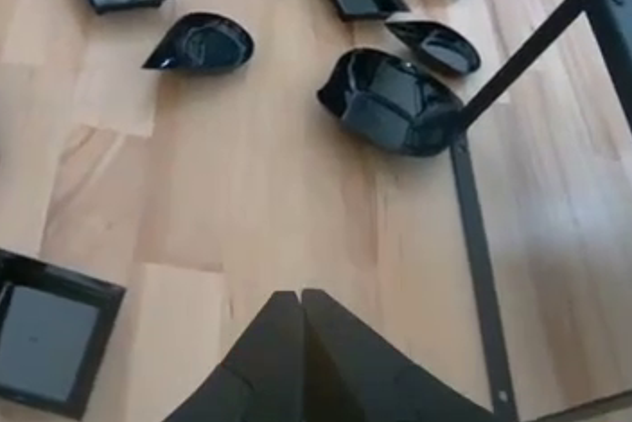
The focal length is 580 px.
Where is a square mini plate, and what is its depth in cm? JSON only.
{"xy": [24, 349], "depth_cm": 25.3}
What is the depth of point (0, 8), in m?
0.351
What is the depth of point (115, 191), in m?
0.313
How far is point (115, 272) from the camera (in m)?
0.290
